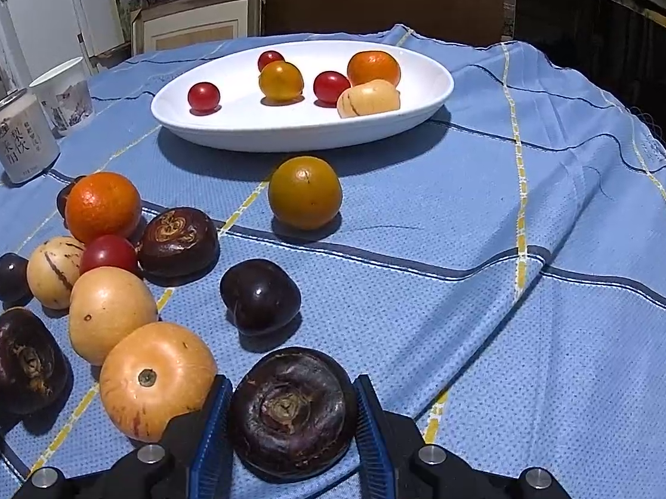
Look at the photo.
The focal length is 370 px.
Q1. A point further along the ray from the orange-brown fruit at (304,192) past the cup lies on which side of the cup, right or left?
A1. Left

Q2. Explaining to a person looking back at the camera: is the round dark fruit at (292,414) on their right or left relative to the cup?
A2. Left

Q3. If this picture were rotated 90 degrees clockwise, which of the cup or the round dark fruit at (292,414) would be further left?
A3. The round dark fruit

Q4. To move the view from the orange-brown fruit at (304,192) over to the pale orange fruit at (156,378), should the camera pan right or left?
A4. Left

Q5. If a second camera were placed far out along the first camera's view direction, facing back at it, which object would it see as closer, the cup or the pale orange fruit at (156,378)?
A5. The cup

Q6. Looking at this photo's reflection in a mirror, which side of the picture is the white oval dish at (231,130) on, right or left?
A6. Right

